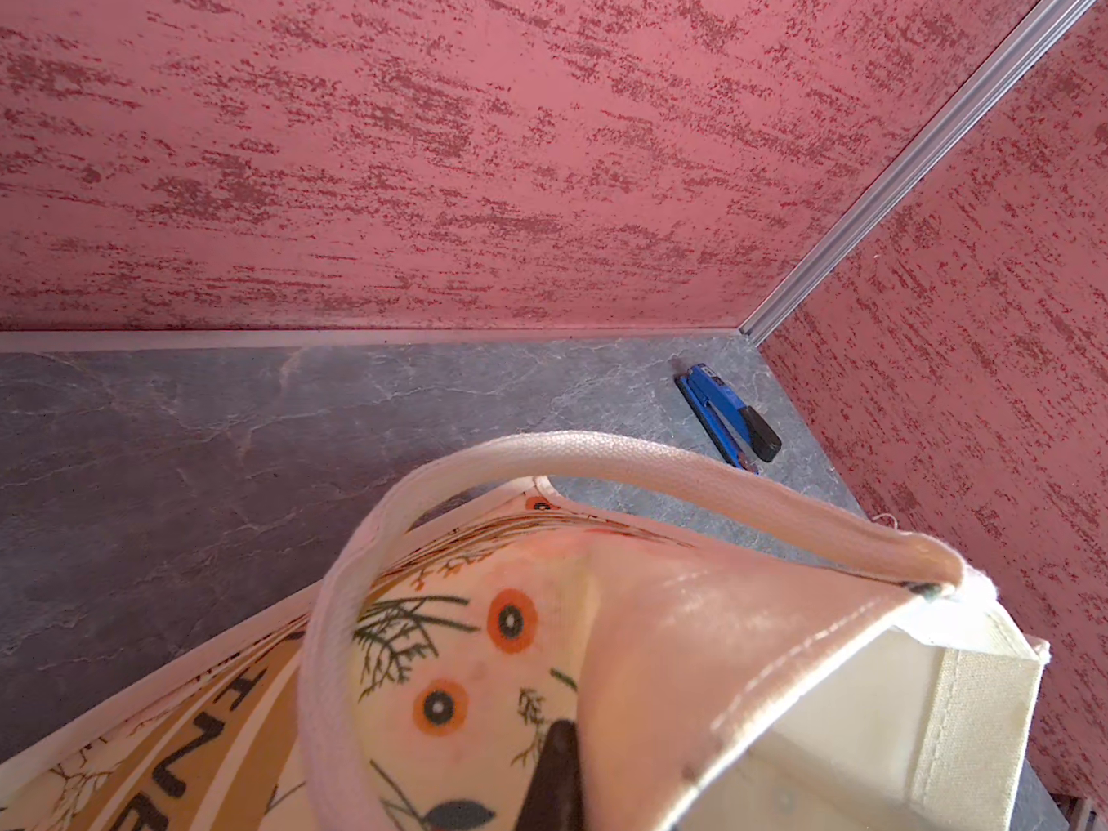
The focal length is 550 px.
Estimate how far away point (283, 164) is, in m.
0.37
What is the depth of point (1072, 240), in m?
0.64
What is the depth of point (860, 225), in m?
0.80
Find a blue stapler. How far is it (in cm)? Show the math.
Pixel: (726, 415)
Edges: (687, 372), (763, 461)
Size in the image = √((763 − 687)² + (461 − 372)²) = 117 px
Physical size ≈ 14.0 cm
Depth = focal length × physical size ÷ size in the image = 550 × 14.0 ÷ 117 = 65.8 cm
